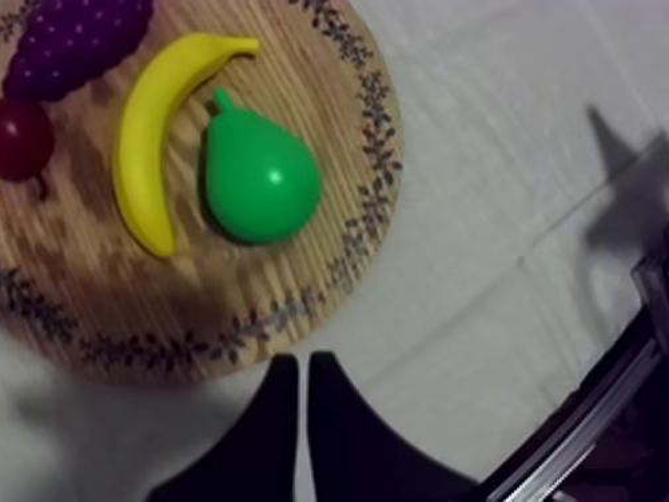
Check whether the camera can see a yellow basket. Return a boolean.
false

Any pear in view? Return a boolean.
true

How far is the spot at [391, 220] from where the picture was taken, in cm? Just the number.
36.0

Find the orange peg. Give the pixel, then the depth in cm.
not in the image

